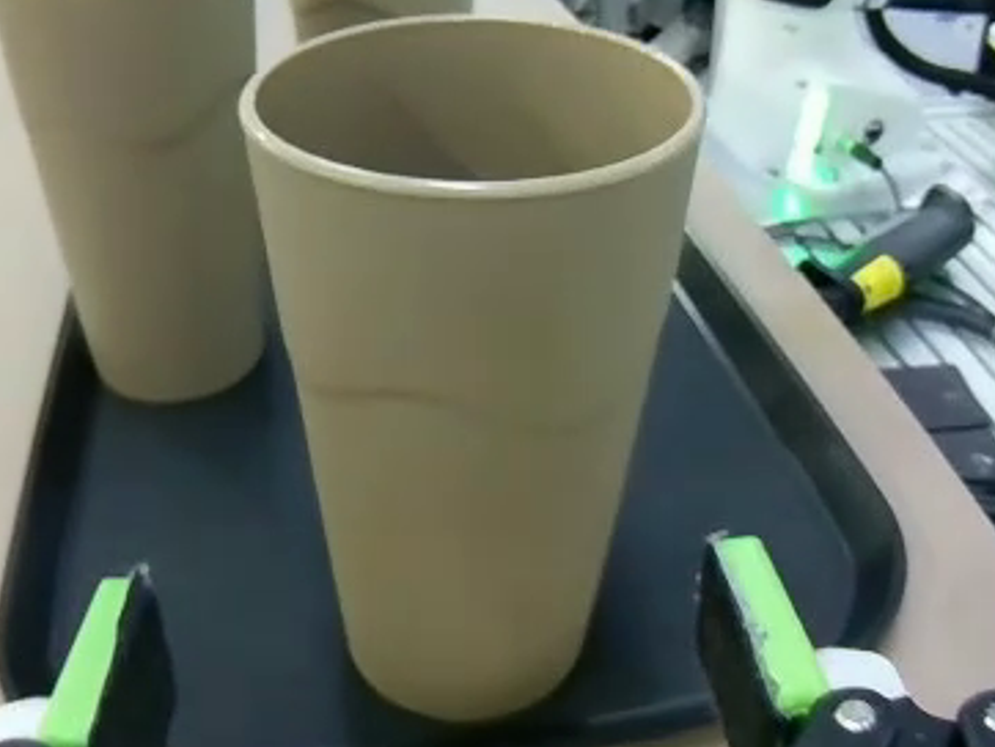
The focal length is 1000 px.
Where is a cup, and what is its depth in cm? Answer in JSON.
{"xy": [446, 188], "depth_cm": 14.8}
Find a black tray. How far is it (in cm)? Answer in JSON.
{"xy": [196, 490], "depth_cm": 31.6}
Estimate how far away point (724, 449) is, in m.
0.320
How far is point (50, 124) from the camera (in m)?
0.292
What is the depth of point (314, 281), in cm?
17.0
